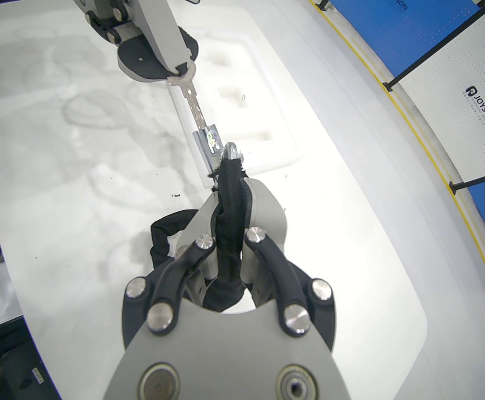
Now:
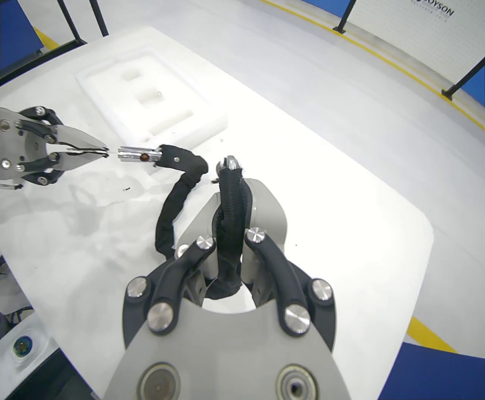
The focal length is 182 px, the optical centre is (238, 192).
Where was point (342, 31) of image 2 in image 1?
[390, 89]
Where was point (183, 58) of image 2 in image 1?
[269, 62]
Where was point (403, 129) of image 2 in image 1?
[406, 202]
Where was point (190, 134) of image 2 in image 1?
[264, 164]
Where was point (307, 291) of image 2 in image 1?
on the gripper
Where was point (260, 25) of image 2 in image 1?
[321, 47]
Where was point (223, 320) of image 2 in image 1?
on the gripper
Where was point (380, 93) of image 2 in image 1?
[399, 161]
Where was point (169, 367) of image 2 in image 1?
on the gripper
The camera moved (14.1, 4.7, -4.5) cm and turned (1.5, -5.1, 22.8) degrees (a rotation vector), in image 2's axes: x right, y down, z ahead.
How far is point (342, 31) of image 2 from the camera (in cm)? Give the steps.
In image 1: (390, 89)
Lens distortion: too large to triangulate
Depth by eye: about 183.8 cm
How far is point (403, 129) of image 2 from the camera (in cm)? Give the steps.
In image 1: (406, 202)
Lens distortion: too large to triangulate
Depth by eye: about 135.1 cm
